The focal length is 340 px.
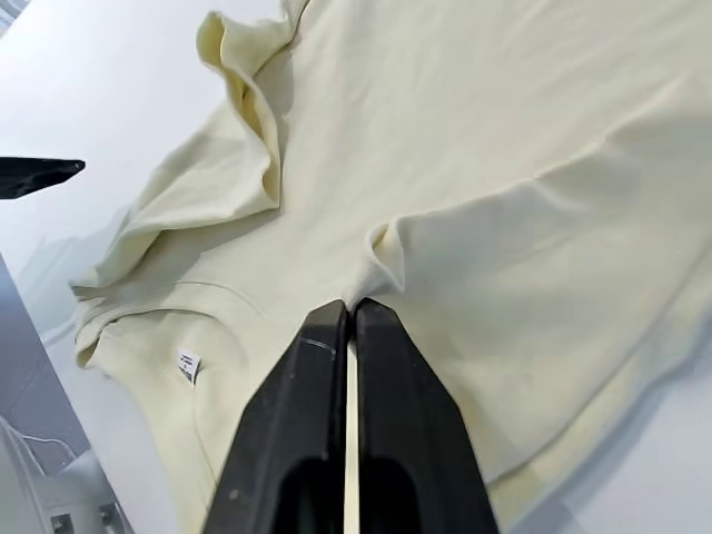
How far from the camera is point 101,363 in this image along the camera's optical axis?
0.199 meters

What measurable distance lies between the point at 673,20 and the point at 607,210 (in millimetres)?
95

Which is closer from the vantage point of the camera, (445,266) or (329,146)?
(445,266)

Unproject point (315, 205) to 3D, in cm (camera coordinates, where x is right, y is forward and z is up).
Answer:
(-2.1, 18.1, 4.3)

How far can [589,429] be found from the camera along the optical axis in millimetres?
101

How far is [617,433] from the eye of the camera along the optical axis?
101 mm

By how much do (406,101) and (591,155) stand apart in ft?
0.318

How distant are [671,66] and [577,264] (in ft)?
0.299

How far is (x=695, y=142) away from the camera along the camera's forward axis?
110 millimetres

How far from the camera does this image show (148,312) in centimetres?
19.9

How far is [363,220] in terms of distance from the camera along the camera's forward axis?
0.165 metres

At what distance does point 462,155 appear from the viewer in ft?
0.501

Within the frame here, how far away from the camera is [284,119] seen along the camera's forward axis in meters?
0.211

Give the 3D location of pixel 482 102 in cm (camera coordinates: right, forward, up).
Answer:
(6.0, 15.9, 8.6)

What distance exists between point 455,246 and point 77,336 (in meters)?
0.238

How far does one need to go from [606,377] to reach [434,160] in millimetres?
111

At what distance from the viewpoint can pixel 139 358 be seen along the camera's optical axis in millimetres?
187

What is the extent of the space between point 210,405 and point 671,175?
0.201m

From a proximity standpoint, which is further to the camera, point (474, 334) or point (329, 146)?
point (329, 146)

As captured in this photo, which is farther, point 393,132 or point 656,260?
point 393,132

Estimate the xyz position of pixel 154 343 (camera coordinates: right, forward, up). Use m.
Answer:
(-0.112, 0.188, -0.032)

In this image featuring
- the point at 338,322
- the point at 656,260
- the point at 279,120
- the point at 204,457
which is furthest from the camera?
the point at 279,120

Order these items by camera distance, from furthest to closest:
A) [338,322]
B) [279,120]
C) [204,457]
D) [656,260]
[279,120]
[204,457]
[656,260]
[338,322]
